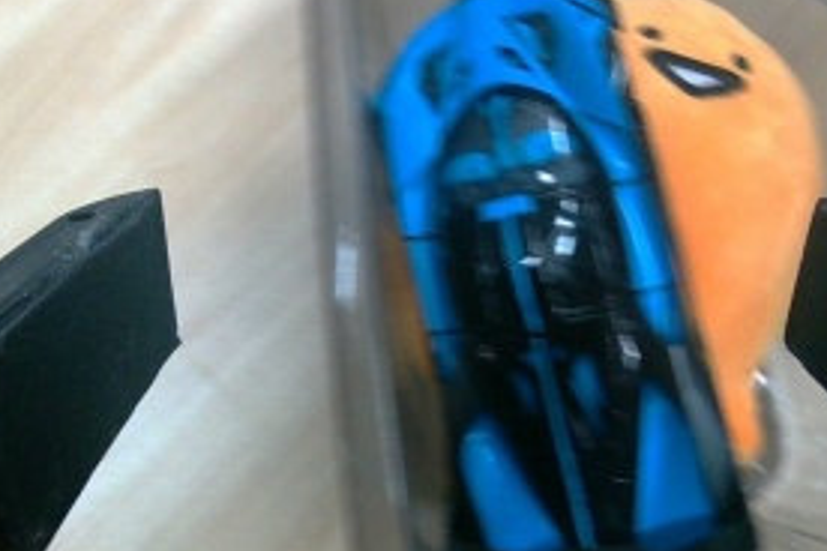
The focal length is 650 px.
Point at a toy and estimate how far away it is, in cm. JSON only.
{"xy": [585, 423], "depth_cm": 14.2}
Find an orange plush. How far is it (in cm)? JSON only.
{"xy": [717, 94], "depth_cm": 17.6}
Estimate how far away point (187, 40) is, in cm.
30.1
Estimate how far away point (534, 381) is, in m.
0.15
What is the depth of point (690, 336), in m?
0.14
